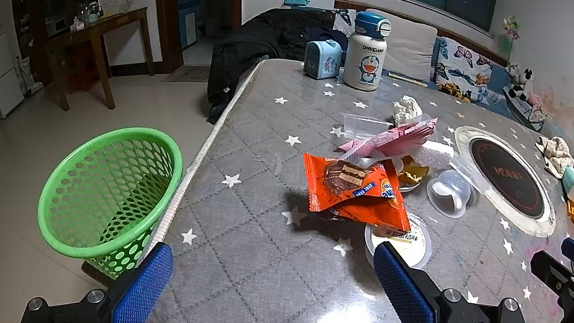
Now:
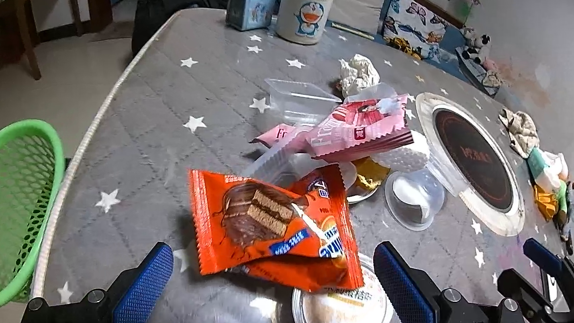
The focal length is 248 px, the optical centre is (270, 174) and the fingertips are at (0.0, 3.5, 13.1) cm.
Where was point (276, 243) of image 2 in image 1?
[357, 190]
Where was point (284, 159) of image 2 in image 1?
[357, 158]
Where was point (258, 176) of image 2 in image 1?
[344, 159]
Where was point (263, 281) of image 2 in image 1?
[345, 226]
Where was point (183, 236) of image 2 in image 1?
[289, 204]
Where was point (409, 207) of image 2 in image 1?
[443, 197]
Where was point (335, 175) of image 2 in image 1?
[390, 165]
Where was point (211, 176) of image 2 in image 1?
[316, 158]
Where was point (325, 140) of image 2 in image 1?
[382, 139]
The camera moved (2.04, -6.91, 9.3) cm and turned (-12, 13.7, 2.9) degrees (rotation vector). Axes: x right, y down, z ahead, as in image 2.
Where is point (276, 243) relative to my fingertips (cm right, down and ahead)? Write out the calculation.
Same point in image 1: (357, 190)
Lens distortion: small
Without the rotation = (357, 190) rotated by (12, -13.7, -2.9) degrees = (294, 135)
Parallax in y = 135 - 243 = -108 px
Pixels from centre = 135 - 174 = -39 px
Depth = (focal length * move down - pixels from centre * move ahead) / parallax = (248 * (-6.91) - (-39) * 9.3) / (-108) = (-1713.68 - (-362.7)) / (-108) = -1350.98 / (-108) = 12.5 cm
Right of the camera = (x - centre x) * depth / focal length = (276 - 270) * 12.5 / 248 = 0.3 cm
Down from the camera = (y - centre y) * depth / focal length = (243 - 174) * 12.5 / 248 = 3.5 cm
Offset = (right, down, depth) - fingertips = (0.3, 3.5, 12.5) - (0.0, 3.5, 13.1) = (0.3, 0.0, -0.6) cm
Between the fingers? yes
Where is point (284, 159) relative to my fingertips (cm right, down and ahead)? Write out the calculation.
Same point in image 1: (357, 158)
Lens distortion: small
Without the rotation = (357, 158) rotated by (12, -13.7, -2.9) degrees = (294, 104)
Parallax in y = 104 - 159 = -55 px
Pixels from centre = 104 - 174 = -70 px
Depth = (focal length * move down - pixels from centre * move ahead) / parallax = (248 * (-6.91) - (-70) * 9.3) / (-55) = (-1713.68 - (-651)) / (-55) = -1062.68 / (-55) = 19.3 cm
Right of the camera = (x - centre x) * depth / focal length = (284 - 270) * 19.3 / 248 = 1.1 cm
Down from the camera = (y - centre y) * depth / focal length = (159 - 174) * 19.3 / 248 = -1.2 cm
Offset = (right, down, depth) - fingertips = (1.1, -1.2, 19.3) - (0.0, 3.5, 13.1) = (1.1, -4.7, 6.2) cm
Between the fingers? no
